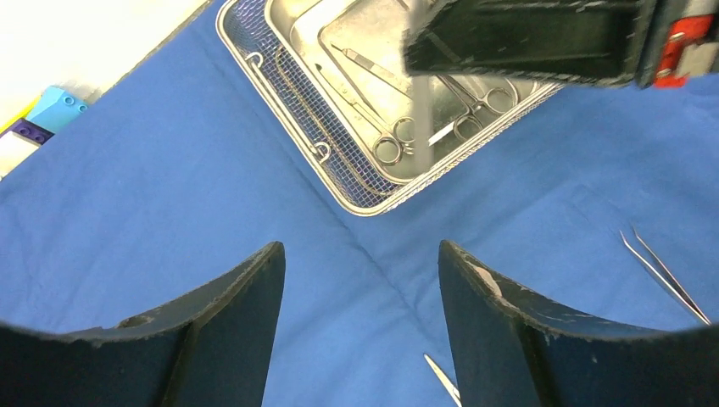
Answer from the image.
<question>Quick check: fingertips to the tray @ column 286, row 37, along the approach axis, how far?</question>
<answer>277 mm</answer>
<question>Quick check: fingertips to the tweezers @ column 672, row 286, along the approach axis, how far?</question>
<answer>56 mm</answer>
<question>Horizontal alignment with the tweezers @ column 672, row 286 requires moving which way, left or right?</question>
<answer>right</answer>
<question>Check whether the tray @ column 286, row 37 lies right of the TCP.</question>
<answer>no</answer>
